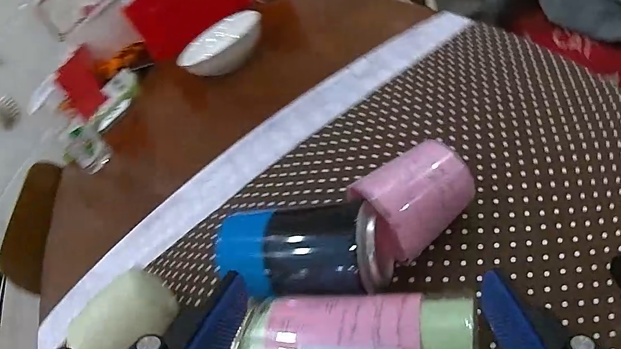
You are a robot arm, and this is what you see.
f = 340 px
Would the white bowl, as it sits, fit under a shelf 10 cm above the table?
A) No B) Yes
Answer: B
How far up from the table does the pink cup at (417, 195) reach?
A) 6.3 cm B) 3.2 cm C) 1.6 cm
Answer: A
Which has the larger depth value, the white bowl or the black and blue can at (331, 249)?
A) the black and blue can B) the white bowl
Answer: B
